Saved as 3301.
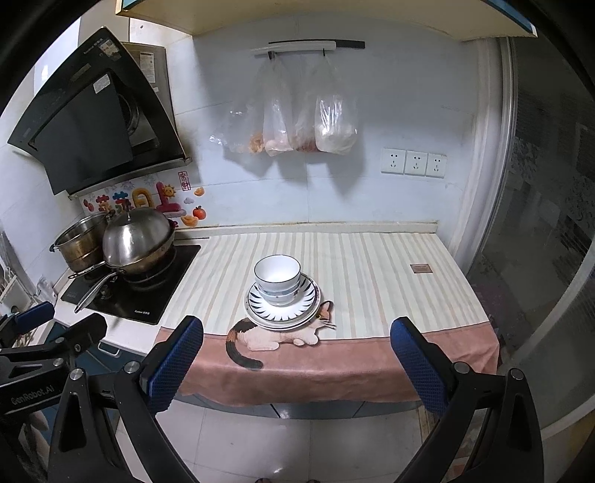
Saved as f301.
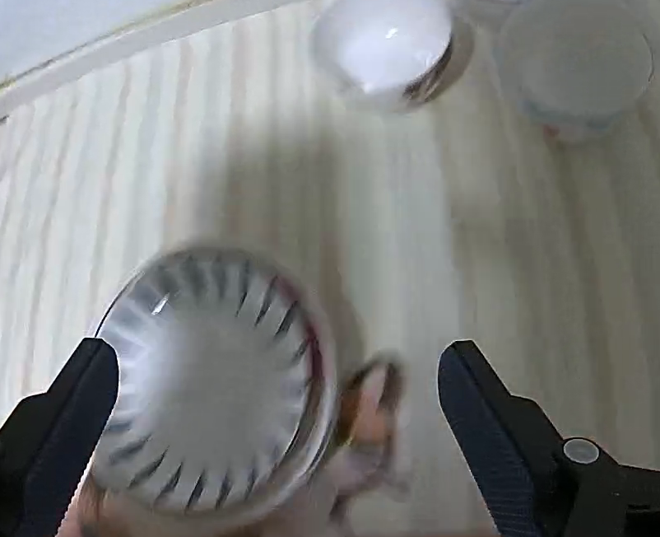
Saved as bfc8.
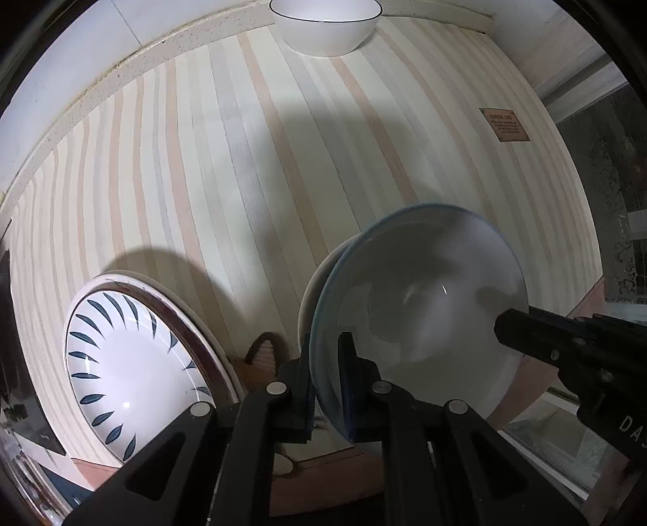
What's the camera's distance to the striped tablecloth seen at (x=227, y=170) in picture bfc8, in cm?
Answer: I'd estimate 18.4 cm.
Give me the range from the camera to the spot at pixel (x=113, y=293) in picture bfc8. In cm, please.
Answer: Its depth is about 13.5 cm.
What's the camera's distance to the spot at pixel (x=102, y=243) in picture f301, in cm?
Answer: Estimated at 45.7 cm.
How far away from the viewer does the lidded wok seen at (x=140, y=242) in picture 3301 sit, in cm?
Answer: Maybe 62.6 cm.
